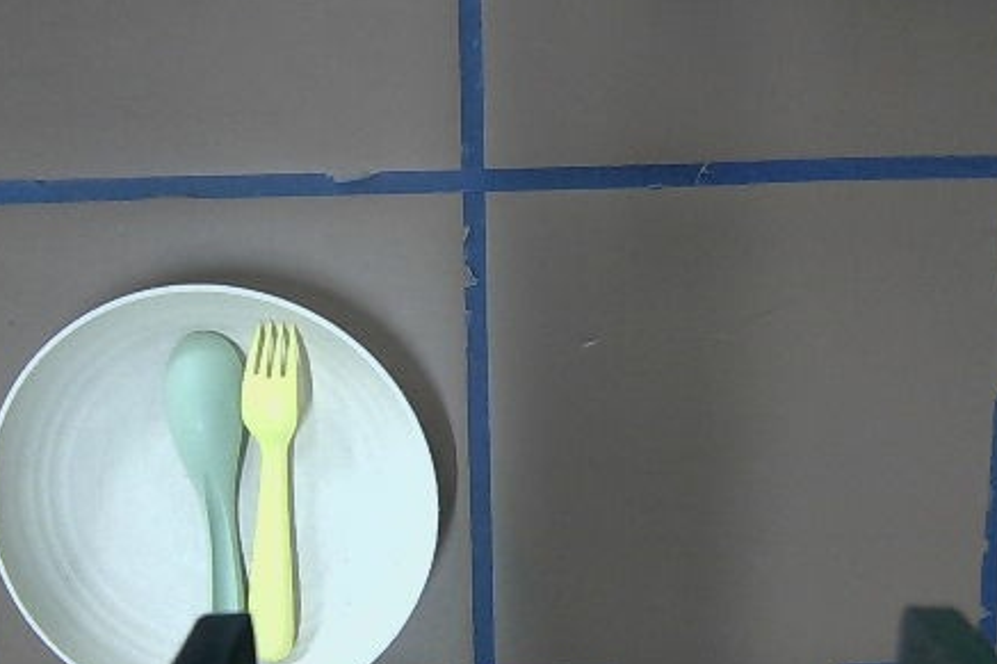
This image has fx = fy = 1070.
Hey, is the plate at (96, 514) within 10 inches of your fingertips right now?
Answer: no
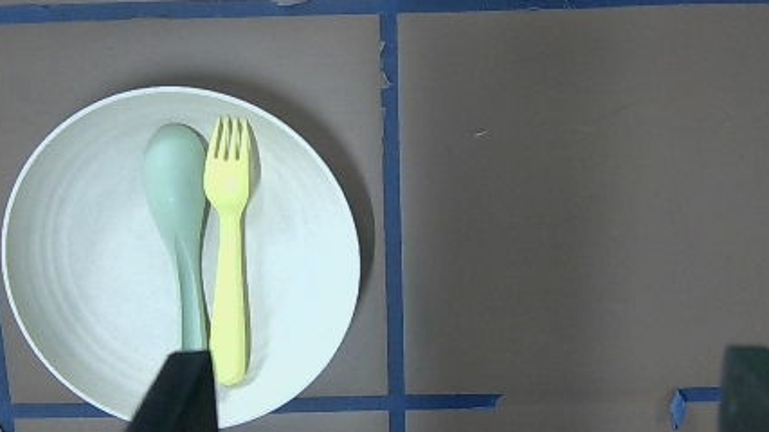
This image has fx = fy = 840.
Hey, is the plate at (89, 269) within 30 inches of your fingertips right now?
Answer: yes
